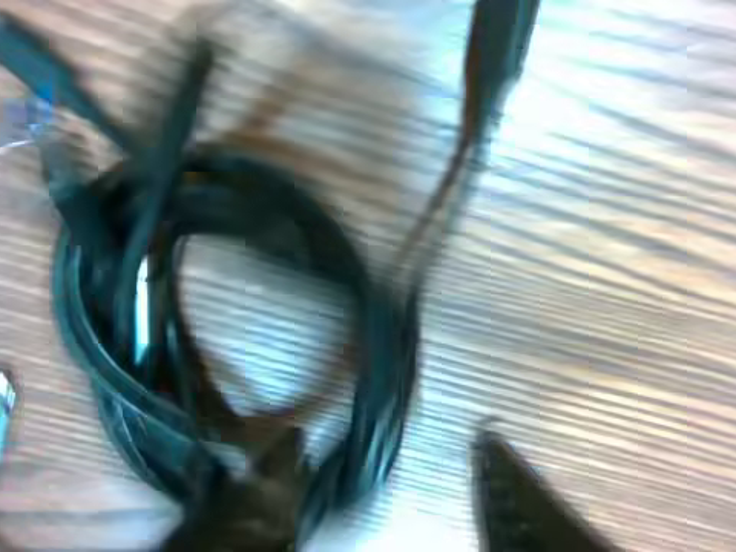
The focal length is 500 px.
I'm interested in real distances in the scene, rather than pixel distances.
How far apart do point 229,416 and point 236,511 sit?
4.22 inches

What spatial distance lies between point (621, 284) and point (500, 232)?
42mm

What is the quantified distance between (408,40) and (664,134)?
0.08 metres

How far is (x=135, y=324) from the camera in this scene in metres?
0.15

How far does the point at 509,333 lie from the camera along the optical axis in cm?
15.4

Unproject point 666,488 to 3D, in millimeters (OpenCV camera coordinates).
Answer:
(105, 75, 168)

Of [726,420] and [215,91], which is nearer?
[215,91]

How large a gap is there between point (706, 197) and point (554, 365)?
2.66 inches

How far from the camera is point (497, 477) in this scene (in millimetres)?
72

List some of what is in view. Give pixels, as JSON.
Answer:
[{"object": "cables", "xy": [103, 361]}]

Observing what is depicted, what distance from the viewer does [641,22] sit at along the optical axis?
0.13 metres

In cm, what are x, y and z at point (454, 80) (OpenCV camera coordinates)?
(2.4, -5.4, 13.5)

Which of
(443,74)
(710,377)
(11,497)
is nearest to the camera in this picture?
(443,74)

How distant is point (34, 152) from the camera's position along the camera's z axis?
0.477 ft

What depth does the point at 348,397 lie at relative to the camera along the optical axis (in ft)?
0.53

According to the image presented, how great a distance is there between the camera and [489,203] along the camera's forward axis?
0.472 ft

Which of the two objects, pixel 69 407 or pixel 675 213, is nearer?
pixel 675 213

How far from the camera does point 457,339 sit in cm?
15.6
